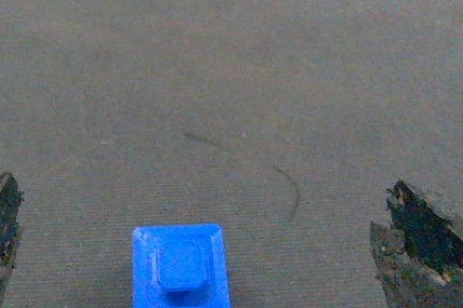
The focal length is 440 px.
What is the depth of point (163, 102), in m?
0.35
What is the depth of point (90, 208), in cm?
29.8
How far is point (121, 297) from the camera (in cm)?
26.4
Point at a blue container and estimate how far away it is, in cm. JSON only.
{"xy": [181, 299], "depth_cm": 19.7}
